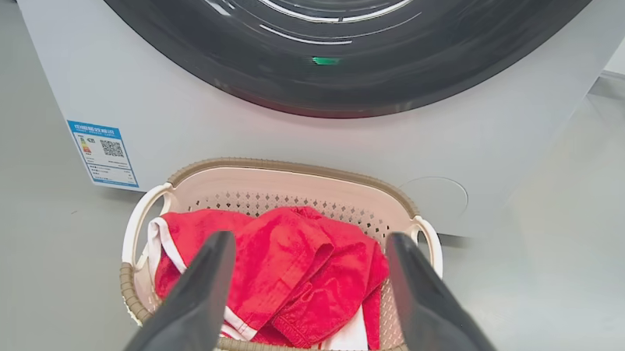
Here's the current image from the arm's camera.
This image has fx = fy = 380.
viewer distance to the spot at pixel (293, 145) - 45.9 cm
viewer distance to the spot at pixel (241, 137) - 46.1 cm
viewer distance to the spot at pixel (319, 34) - 35.2 cm
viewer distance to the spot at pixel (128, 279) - 31.1 cm
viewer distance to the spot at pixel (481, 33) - 31.0 cm
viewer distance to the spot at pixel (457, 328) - 7.1 cm
